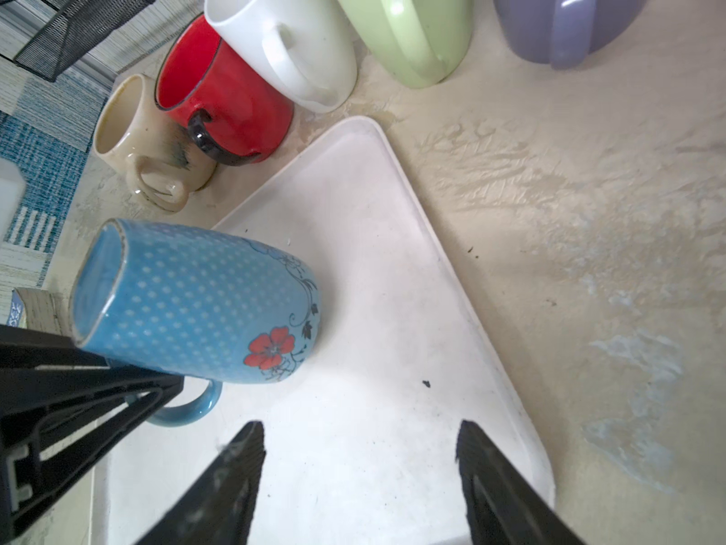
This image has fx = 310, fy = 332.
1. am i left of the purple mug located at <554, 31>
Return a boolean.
true
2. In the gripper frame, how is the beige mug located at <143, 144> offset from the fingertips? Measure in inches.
left: 7.7in, then up: 2.2in, then forward: 9.4in
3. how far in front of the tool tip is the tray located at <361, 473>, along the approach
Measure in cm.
4.9cm
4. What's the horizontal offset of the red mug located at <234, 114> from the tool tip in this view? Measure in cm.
left: 10.3cm
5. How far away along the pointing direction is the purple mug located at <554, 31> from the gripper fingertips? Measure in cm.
9.7cm
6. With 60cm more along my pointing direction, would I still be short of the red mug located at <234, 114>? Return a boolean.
false
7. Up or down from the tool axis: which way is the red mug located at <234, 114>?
up
